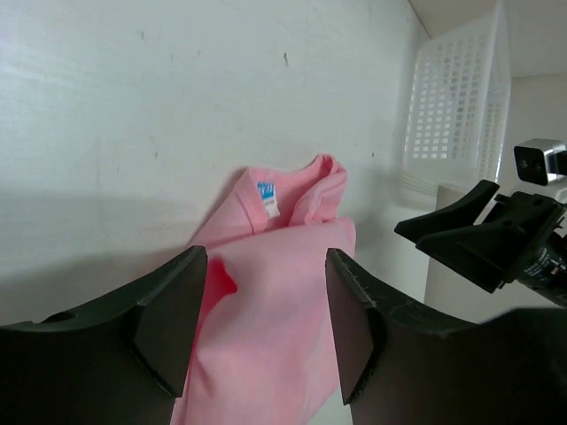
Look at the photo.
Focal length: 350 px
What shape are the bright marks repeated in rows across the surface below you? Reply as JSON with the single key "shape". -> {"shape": "small elongated spots"}
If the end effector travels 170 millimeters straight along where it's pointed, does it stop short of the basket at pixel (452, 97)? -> Yes.
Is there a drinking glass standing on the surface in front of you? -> No, there isn't.
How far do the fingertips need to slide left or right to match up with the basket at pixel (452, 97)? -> Right by 238 millimeters.
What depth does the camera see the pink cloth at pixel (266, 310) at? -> 229 millimeters.
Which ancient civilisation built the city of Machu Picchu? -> Machu Picchu was built by the Inca.
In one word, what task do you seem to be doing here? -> Folding
